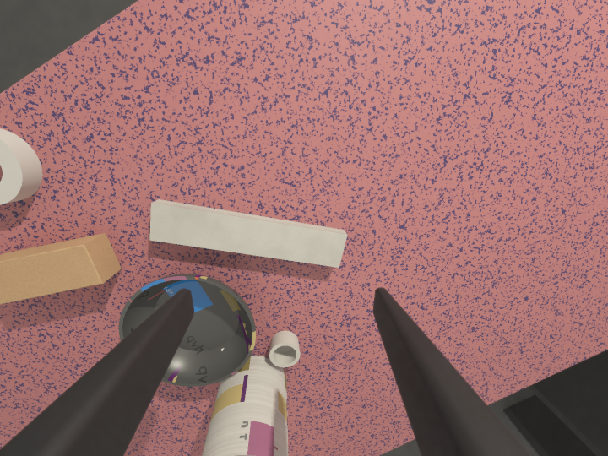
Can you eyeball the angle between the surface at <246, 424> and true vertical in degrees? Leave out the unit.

0

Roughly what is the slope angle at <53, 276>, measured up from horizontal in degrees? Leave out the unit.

0

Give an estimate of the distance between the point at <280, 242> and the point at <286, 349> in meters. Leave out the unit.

0.133

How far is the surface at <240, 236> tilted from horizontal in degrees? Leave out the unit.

0

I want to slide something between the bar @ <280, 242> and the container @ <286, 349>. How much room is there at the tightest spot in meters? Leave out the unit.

0.089

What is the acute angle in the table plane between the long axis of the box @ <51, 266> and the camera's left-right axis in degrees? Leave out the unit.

11

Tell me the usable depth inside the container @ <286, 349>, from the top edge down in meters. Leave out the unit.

0.018

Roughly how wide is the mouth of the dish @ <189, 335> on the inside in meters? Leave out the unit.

0.117

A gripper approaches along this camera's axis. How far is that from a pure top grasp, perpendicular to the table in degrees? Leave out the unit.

18

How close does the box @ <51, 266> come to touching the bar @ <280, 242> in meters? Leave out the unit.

0.043

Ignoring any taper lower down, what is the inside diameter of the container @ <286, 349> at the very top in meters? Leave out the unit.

0.025

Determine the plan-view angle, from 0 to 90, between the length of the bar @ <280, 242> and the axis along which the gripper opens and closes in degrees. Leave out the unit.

11

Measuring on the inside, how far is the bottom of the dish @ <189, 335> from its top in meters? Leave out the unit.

0.026

